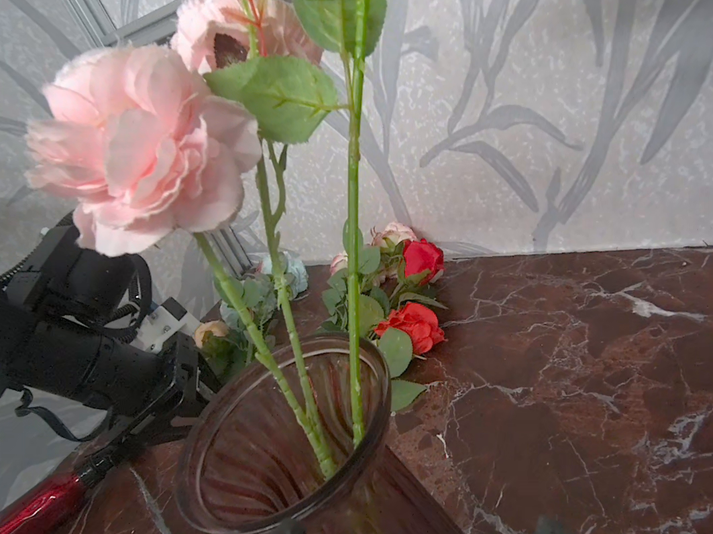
From the camera, how far is the spot at pixel [581, 9]? Measure in mm. Leave out the unit.

442

Which sits closer to the camera, the spot at pixel [527, 336] or the spot at pixel [550, 474], in this frame?

spot at pixel [550, 474]

The spot at pixel [23, 452] from the spot at pixel [300, 437], distance? Measure in mm. Leave out the unit.

643

What distance is the spot at pixel [428, 400] from the camera at? Measure in mm. Leave out the unit.

459

How far into the scene is the spot at pixel [23, 452], counting from the camera? Measure in mm. Leave out the unit.

690

Distance from the spot at pixel [428, 400] to the spot at pixel [581, 9]? Measure in mm. Leave out the unit.

406

What is the distance between the spot at pixel [550, 474] and the spot at pixel [527, 336], measured point to point? Measure in mm. Leave out the unit.

155

